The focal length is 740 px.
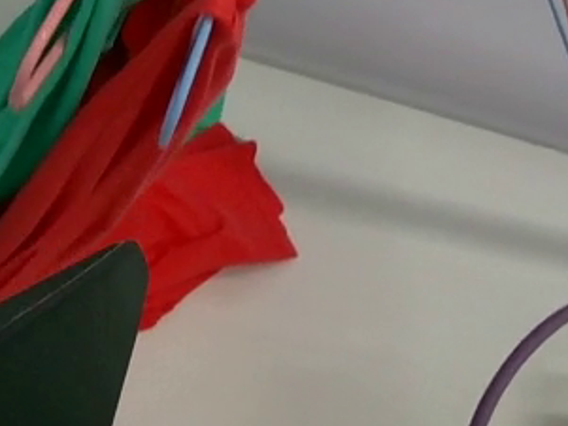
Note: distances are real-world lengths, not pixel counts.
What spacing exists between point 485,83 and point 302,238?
0.36 meters

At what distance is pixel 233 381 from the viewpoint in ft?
1.81

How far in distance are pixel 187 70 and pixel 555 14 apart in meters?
0.66

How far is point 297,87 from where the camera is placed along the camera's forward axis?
81.3cm

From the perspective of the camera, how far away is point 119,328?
0.14 metres

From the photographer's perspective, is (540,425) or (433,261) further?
(433,261)

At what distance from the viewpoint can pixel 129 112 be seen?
1.013 ft

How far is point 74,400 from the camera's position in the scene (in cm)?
12.1

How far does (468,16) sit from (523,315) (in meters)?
0.34

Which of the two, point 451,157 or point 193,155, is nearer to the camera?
point 193,155

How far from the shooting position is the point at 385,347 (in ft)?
2.02

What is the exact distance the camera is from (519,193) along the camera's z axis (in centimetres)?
82.3

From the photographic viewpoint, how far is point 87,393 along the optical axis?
0.414ft

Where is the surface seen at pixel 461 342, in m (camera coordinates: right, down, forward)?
(0.157, 0.114, 0.646)

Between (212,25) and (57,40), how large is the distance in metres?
0.06

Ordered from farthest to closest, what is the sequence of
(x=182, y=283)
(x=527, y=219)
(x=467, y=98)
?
(x=467, y=98) > (x=527, y=219) > (x=182, y=283)

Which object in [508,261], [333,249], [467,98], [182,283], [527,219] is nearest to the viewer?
[182,283]

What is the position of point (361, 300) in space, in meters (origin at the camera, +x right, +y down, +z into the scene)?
(0.068, 0.075, 0.640)

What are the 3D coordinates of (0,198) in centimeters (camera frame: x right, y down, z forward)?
(-12.8, -0.7, 35.3)

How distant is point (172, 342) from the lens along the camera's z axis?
0.56 metres

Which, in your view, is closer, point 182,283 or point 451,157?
point 182,283

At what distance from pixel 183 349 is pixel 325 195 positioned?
8.90 inches

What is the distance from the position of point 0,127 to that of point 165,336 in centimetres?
26.2
